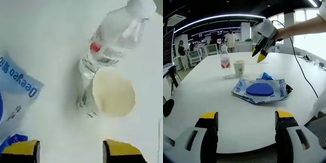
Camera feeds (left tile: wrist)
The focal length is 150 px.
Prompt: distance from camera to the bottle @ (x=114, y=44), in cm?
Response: approx. 18.8 cm

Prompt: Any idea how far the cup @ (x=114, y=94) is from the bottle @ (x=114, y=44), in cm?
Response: approx. 6.8 cm

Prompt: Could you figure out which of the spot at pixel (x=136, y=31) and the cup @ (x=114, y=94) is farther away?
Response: the cup @ (x=114, y=94)

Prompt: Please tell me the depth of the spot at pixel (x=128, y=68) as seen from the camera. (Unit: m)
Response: approx. 0.336 m

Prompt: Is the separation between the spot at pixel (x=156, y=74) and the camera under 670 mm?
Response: yes

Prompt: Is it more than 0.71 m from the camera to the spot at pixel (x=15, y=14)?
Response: no

